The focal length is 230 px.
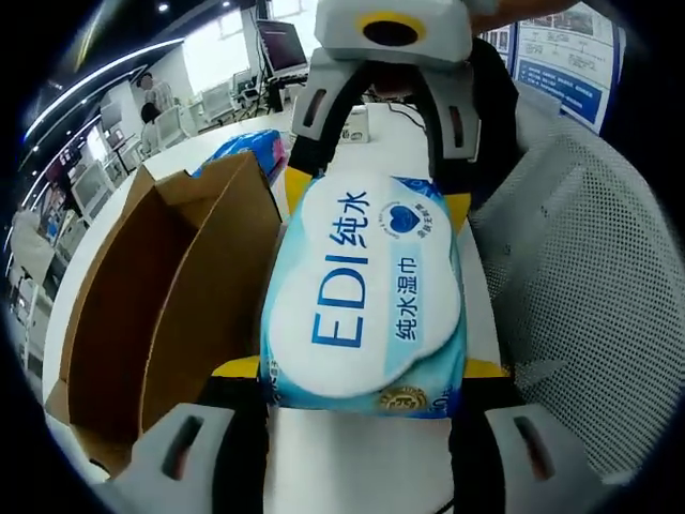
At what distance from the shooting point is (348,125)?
32.6cm

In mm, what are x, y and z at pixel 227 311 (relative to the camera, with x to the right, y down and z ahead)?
(-87, 35, 133)

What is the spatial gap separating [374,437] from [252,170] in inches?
8.46

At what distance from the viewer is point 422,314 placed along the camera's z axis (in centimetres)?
7.9

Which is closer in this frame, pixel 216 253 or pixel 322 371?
pixel 322 371

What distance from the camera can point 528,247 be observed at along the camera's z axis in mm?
150

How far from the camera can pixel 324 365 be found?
0.071 meters

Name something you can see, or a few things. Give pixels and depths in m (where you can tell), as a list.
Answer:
- wipes pack (363, 300): 0.082 m
- open shoe box (162, 290)

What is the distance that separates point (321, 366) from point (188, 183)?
0.227 m

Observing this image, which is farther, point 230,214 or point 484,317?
point 484,317

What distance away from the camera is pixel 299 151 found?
0.415 ft

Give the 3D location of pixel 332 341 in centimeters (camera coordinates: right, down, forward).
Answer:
(-0.8, 2.8, 7.4)

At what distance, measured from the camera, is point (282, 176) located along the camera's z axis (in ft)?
0.963

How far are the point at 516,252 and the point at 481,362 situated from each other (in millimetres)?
123

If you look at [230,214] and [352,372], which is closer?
[352,372]

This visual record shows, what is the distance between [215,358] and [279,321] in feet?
0.268

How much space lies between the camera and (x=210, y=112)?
91.82 inches

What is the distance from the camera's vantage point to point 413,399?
7.0 cm
